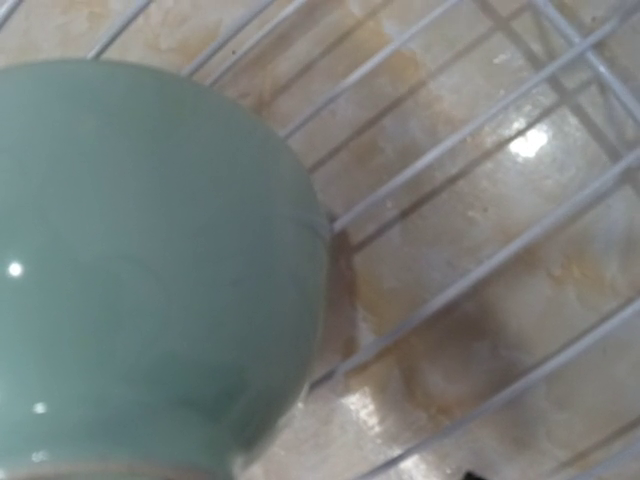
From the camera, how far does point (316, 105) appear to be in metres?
0.165

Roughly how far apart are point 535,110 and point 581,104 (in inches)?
0.54

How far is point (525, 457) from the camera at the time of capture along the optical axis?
14.0 centimetres

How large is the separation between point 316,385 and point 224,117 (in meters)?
0.099

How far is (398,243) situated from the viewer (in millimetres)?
155

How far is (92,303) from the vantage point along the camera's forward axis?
7.1cm

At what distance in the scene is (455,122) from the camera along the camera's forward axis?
15.0cm

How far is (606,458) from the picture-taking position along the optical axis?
5.17 inches

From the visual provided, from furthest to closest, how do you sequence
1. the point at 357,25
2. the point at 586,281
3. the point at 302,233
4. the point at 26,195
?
1. the point at 357,25
2. the point at 586,281
3. the point at 302,233
4. the point at 26,195

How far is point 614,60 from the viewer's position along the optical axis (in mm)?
134

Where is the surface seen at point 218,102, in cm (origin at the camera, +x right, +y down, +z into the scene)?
(-1.9, -2.7, 9.7)

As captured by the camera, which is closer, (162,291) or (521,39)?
(162,291)

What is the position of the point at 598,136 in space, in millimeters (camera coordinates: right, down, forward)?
(82, -30, 135)

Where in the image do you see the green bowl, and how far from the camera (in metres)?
(149, 281), 0.075 metres

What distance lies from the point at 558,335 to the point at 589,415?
2.6 centimetres

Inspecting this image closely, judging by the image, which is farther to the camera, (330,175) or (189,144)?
(330,175)

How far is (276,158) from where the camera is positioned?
104 mm

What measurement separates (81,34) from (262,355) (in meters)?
0.185
